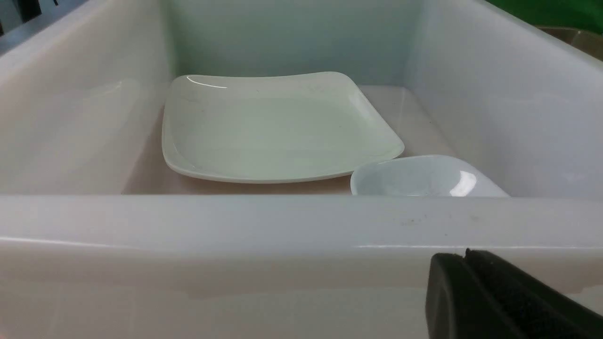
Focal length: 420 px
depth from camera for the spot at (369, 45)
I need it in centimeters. 59 centimeters
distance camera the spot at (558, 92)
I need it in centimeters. 34 centimeters
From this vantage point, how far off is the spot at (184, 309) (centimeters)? 14 centimeters
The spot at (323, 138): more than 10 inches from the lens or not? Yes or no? yes
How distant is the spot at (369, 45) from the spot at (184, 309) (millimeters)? 516 millimeters
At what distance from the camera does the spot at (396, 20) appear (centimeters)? 57 centimeters
